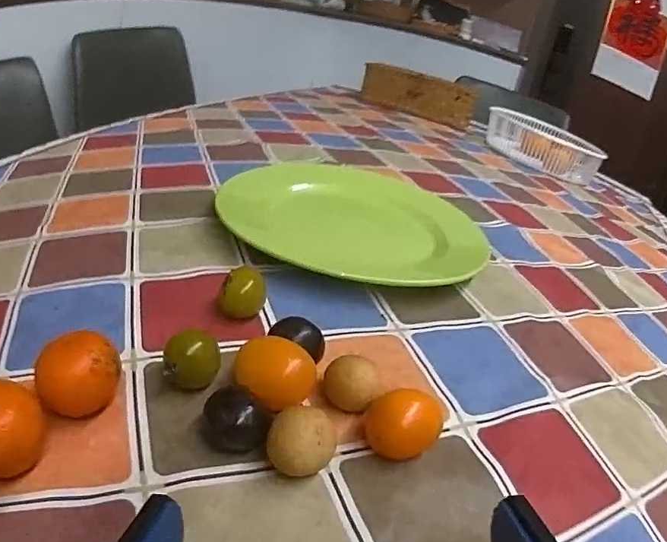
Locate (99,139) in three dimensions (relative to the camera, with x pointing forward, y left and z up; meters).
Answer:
(0.543, 0.298, 0.184)

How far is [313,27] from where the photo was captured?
1.948 metres

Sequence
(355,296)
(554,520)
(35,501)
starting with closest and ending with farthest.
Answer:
(35,501) → (554,520) → (355,296)

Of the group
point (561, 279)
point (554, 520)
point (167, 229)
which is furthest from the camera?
point (561, 279)

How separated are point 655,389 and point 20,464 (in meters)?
0.393

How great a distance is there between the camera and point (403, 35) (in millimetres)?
1911

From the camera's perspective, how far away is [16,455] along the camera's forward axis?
0.452ft

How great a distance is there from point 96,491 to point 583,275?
17.84 inches

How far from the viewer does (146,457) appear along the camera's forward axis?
17.1 cm

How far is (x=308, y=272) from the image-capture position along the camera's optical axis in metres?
0.318

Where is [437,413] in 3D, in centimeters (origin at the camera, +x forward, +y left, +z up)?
(19.2, -4.5, -6.0)

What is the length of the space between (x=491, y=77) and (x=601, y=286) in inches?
67.65

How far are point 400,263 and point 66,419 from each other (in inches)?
9.76

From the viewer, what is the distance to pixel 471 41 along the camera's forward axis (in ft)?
6.148

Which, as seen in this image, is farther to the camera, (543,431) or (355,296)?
(355,296)

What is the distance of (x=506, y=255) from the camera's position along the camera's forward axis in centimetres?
42.1

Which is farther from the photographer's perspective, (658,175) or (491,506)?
(658,175)

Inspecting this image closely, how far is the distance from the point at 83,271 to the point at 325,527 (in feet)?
0.741

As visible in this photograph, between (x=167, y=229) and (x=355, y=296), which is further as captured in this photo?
(x=167, y=229)

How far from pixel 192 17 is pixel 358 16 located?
0.942 metres

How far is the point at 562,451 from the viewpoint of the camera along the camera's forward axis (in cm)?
21.4

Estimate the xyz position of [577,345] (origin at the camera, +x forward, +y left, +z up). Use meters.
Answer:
(0.309, -0.180, -0.048)

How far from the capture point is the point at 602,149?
2129 mm
